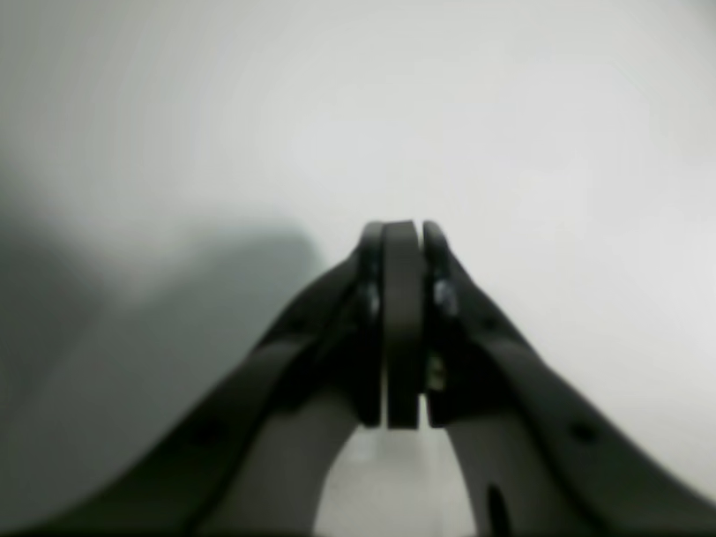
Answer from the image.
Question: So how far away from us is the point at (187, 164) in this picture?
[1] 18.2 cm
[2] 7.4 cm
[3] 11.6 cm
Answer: [1]

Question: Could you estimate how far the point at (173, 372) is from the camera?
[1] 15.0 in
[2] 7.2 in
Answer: [2]

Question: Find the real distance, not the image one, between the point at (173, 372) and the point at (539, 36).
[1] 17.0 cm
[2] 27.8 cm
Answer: [1]

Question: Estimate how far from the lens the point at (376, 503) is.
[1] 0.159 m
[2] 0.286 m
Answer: [1]

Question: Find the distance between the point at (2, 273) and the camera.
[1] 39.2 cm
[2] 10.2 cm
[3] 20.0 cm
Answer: [3]

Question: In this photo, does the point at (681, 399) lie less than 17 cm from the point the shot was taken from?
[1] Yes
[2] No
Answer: [1]

